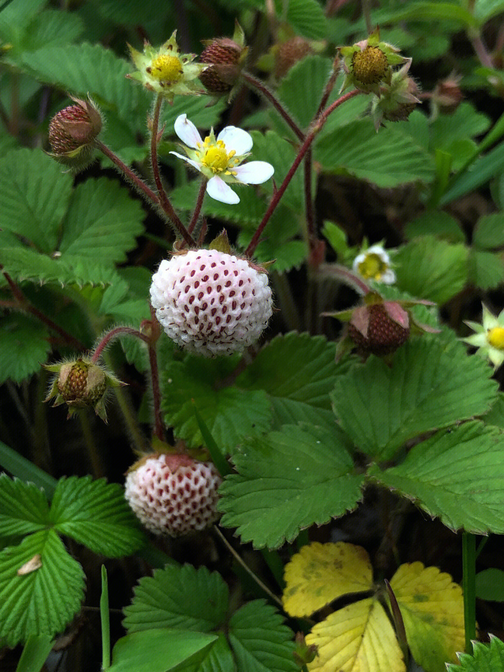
what depth is the unripe strawberry at (211,302) at
a. 17 millimetres
b. 70 millimetres
c. 141 millimetres
d. 34 millimetres
c
Can you tell me which is farther away, the spot at (29,409) or the white flower at (221,158)?
a. the white flower at (221,158)
b. the spot at (29,409)
b
depth from camera for the green leaf at (289,484)
a. 315 millimetres
b. 35 millimetres
c. 151 millimetres
d. 72 millimetres
c
Which one is farther, camera-wise: the spot at (18,213) or the yellow leaf at (325,576)?
a. the yellow leaf at (325,576)
b. the spot at (18,213)
b
Along the viewing direction, how far away is the serrated leaf at (410,395)?
a. 160 millimetres
b. 75 millimetres
a
